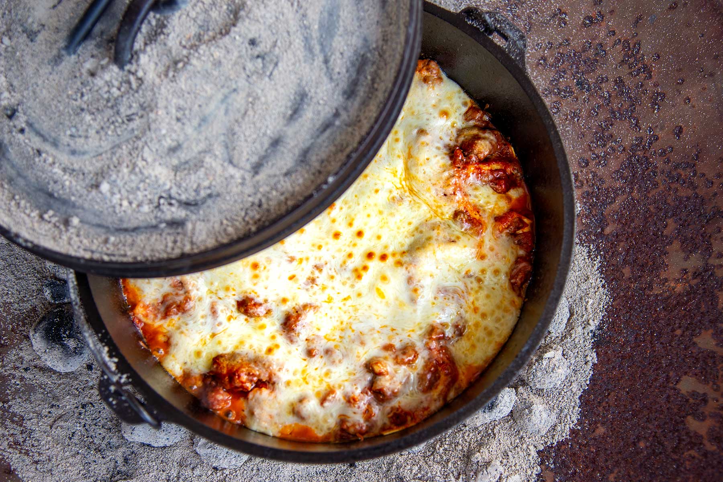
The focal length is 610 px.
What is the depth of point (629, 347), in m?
0.478
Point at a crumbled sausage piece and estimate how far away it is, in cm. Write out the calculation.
Location: (238, 372)
Edges: (211, 367), (271, 377)
Size in pixels = √((271 - 211)² + (377 - 367)²) = 61 px
Physical size ≈ 3.9 cm
Depth = focal length × physical size / size in pixels = 610 × 3.9 / 61 = 39.0 cm
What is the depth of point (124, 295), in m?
0.413
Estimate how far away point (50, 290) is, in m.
0.473
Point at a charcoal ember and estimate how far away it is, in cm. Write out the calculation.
Location: (59, 340)
Edges: (47, 312), (72, 370)
Size in pixels = √((72 - 47)² + (370 - 312)²) = 63 px
Physical size ≈ 4.9 cm
Depth = focal length × physical size / size in pixels = 610 × 4.9 / 63 = 47.4 cm
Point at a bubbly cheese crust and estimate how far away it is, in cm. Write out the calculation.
Location: (362, 289)
Edges: (203, 402), (518, 176)
Size in pixels = √((518 - 203)² + (402 - 176)²) = 388 px
Physical size ≈ 25.6 cm
Depth = focal length × physical size / size in pixels = 610 × 25.6 / 388 = 40.2 cm
